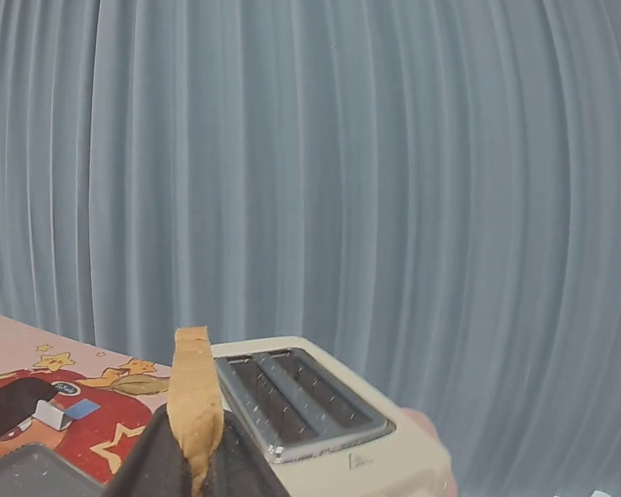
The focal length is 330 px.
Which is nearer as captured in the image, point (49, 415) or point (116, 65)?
point (49, 415)

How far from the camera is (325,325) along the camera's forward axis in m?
1.038

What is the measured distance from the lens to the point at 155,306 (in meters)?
1.115

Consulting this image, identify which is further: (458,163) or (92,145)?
(92,145)

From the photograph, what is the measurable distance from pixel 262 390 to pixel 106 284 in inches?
44.51

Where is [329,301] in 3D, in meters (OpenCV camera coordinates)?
(0.060, 0.163, 1.029)

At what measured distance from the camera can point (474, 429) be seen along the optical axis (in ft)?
3.311

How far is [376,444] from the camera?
7.61 inches

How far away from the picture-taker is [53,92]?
1039 millimetres

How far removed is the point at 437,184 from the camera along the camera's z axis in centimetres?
95.0

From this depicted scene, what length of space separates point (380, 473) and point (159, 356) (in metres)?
1.189

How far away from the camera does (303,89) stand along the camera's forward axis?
3.061 feet

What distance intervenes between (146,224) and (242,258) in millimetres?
393

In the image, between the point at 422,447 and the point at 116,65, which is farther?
the point at 116,65

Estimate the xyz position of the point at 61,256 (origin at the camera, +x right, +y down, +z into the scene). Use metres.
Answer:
(-1.050, 0.041, 1.132)

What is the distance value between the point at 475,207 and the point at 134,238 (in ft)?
3.646

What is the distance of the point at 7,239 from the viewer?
3.977 ft
